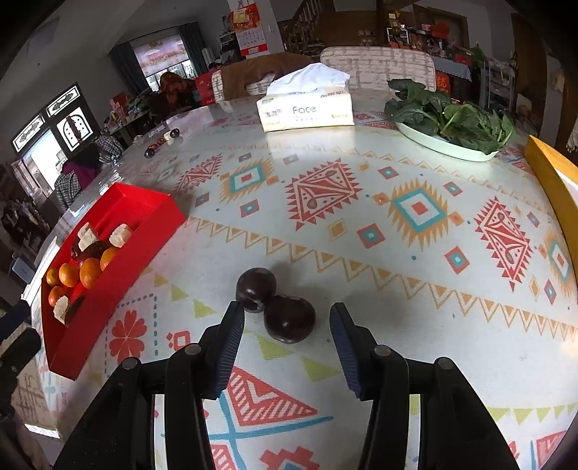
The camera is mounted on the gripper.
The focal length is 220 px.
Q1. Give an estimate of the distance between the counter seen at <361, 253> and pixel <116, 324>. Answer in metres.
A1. 0.224 metres

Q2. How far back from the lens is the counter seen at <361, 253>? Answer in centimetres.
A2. 15.0 centimetres

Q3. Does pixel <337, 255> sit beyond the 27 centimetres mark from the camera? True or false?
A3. false

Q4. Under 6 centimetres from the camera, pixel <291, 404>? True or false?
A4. false

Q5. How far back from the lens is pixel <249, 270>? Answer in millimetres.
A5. 132 millimetres

